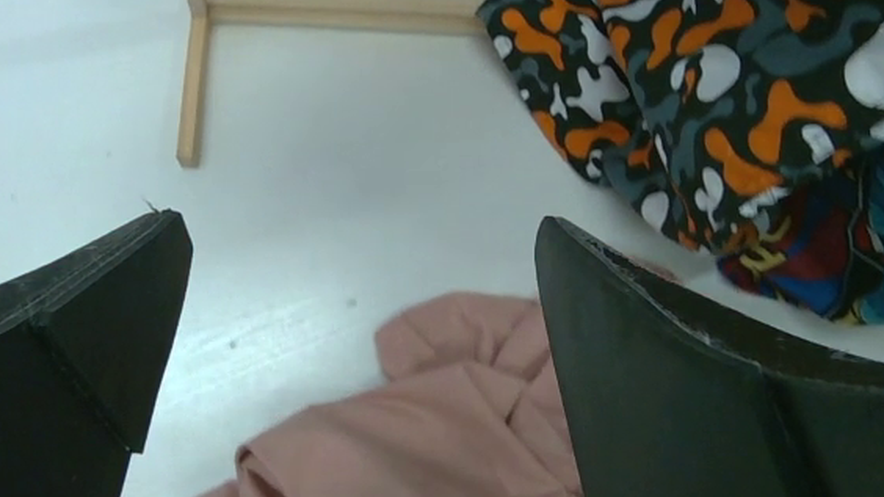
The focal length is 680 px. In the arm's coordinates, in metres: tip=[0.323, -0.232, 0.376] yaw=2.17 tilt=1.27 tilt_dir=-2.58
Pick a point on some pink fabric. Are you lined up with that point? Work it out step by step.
Pink fabric: pixel (442, 447)
Going straight down, the gripper lands at: (323, 362)
Gap right in the picture ≈ 0.075 m
Gap up in the picture ≈ -0.055 m
Picture right, in the arm's axes = (cos(yaw), sin(yaw)) = (cos(2.17), sin(2.17)) = (-0.564, 0.826)
Picture up, in the arm's axes = (-sin(yaw), cos(yaw)) = (-0.826, -0.564)
Move = gap right * picture right + gap up * picture up = 0.075 * (-0.564, 0.826) + (-0.055) * (-0.826, -0.564) = (0.003, 0.093) m
Goal = tip + move = (0.323, -0.232) + (0.003, 0.093) = (0.326, -0.139) m
Length of the move = sqrt(0.003^2 + 0.093^2) = 0.093 m
Lined up (within 0.02 m)? 0.093 >= 0.02, so no
